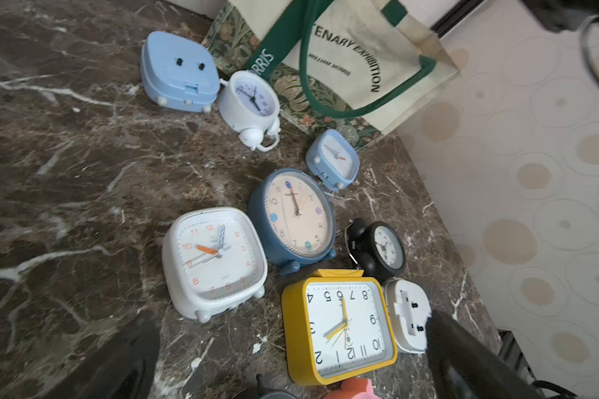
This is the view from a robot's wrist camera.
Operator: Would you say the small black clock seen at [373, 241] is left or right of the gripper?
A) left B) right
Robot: B
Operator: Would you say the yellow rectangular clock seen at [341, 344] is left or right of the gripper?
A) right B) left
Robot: A
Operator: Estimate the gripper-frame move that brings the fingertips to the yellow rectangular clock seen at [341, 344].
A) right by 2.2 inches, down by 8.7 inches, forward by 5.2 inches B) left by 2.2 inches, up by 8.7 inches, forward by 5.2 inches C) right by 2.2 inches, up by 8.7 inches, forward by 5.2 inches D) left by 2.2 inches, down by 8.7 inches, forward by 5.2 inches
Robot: A
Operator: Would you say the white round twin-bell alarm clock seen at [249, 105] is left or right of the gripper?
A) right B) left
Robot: B
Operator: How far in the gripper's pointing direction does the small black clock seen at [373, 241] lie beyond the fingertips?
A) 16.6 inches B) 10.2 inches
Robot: B
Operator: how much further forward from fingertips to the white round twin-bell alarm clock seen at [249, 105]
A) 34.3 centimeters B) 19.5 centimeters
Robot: A
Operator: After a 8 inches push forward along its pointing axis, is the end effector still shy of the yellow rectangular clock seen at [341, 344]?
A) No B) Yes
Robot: A
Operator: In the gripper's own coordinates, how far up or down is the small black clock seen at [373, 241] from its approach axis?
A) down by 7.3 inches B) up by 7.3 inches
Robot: A
